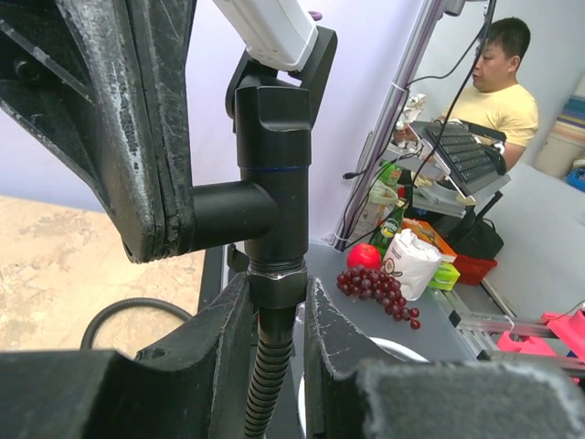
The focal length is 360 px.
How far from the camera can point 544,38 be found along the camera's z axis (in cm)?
210.6

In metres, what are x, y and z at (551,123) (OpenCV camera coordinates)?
(1.730, -0.678, 2.405)

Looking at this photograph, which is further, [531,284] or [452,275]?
[531,284]

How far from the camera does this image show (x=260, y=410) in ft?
0.479

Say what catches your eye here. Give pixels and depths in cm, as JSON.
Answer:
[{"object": "dark ribbed hose", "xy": [266, 385], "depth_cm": 14.4}, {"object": "upright black T-shaped fitting", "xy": [275, 155], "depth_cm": 11.7}]

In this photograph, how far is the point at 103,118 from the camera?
7.5cm

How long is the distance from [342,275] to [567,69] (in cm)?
243.3

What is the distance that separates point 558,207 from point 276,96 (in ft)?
9.196

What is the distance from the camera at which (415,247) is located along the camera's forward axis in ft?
2.573

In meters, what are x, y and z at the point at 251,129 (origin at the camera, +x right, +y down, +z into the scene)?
(-0.015, -0.030, 0.116)

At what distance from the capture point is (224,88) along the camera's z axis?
29.10 inches

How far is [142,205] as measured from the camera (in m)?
0.075

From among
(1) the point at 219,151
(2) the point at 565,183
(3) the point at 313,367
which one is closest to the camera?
(3) the point at 313,367

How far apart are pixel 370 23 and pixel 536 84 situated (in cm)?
210.5

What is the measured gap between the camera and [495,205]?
9.113 feet

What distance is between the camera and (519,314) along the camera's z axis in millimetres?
2454

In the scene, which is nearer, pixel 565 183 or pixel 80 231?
pixel 80 231

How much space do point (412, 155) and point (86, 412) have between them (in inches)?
34.76
